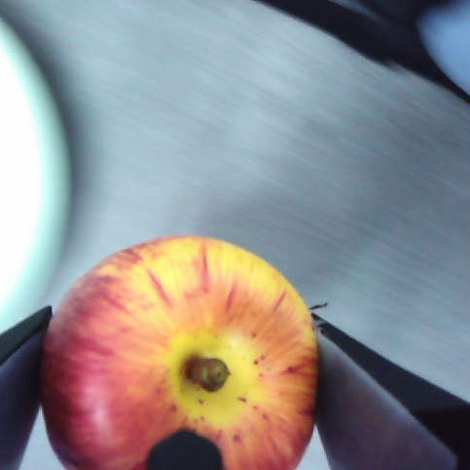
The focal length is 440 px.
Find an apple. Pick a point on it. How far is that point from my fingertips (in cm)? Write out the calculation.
Where the fingertips would meet: at (177, 318), depth ≈ 13.4 cm
Apple: at (182, 333), depth ≈ 9.6 cm
Forward = object depth - fingertip depth = 9.6 - 13.4 = -3.8 cm
Right of the fingertips ≈ 0.1 cm
Down from the fingertips ≈ -0.4 cm
Total distance = sqrt(forward^2 + right^2 + down^2) = sqrt((-3.8)^2 + 0.1^2 + (-0.4)^2) = 3.8 cm
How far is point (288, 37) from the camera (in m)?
0.21
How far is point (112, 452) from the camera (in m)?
0.09
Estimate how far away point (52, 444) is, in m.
0.10
